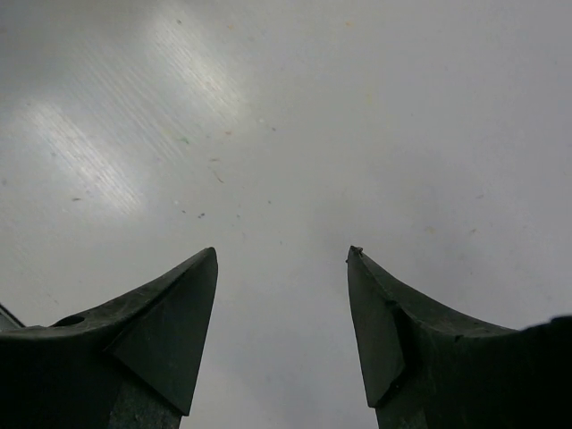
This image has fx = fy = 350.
* **the point at x=152, y=64 camera distance:** 305 millimeters.
* **camera-to-point at x=380, y=90 distance:** 335 millimeters.
* **shallower of the point at x=320, y=246 and the point at x=421, y=362:** The point at x=421, y=362.
* **lens-to-point at x=215, y=214 distance:** 323 millimeters.
* **3D distance between the point at x=380, y=90 and the point at x=215, y=214:** 195 millimeters.
* **sensor-to-point at x=205, y=47 distance:** 310 millimeters.
* **the point at x=152, y=64–the point at x=320, y=246 distance:** 223 millimeters.
* **depth to the point at x=54, y=220:** 304 millimeters.
